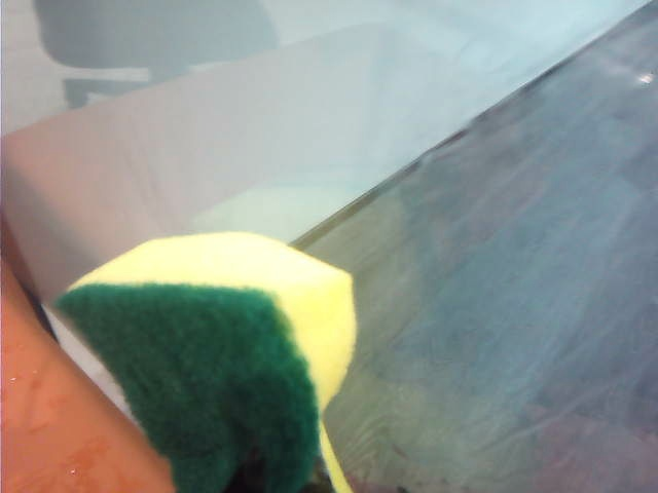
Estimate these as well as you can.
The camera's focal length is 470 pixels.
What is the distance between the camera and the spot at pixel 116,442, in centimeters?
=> 21.9cm or so.
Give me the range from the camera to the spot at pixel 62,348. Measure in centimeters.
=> Maybe 25.5cm.
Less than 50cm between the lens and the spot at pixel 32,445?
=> yes
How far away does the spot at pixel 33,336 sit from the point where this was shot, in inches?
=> I'd estimate 9.8in.
